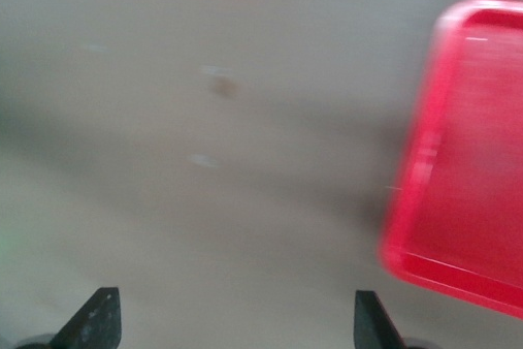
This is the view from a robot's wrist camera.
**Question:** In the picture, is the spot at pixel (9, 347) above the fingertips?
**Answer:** no

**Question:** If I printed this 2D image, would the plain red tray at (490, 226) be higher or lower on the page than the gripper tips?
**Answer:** higher

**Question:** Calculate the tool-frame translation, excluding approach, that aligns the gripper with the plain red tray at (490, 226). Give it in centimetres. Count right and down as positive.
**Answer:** (27.8, 6.3)

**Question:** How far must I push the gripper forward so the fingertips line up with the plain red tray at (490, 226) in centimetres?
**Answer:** 29.9

